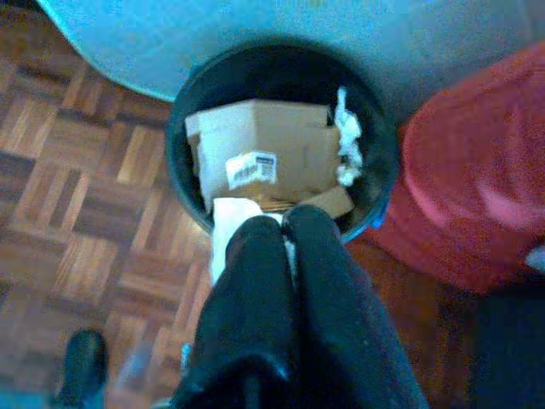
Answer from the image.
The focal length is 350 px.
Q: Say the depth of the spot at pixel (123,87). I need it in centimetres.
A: ~72.8 centimetres
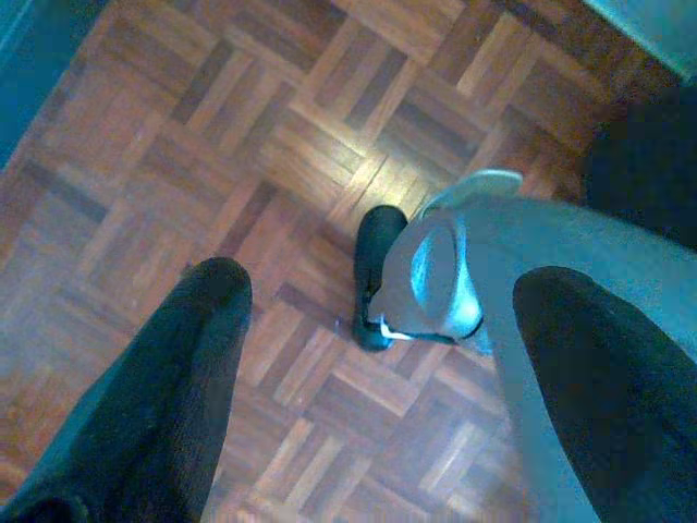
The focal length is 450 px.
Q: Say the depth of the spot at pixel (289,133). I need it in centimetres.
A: ~58.5 centimetres
